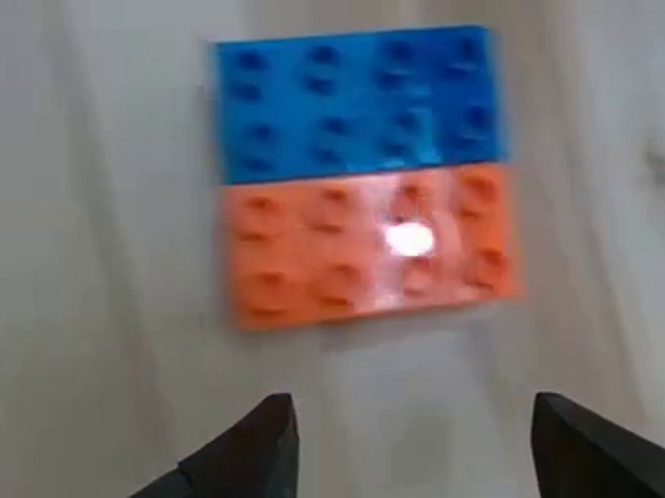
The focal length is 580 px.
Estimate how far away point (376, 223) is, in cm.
12.7
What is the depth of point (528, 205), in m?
0.154
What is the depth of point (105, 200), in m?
0.140
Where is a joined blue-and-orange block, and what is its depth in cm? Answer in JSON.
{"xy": [361, 175], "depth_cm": 12.7}
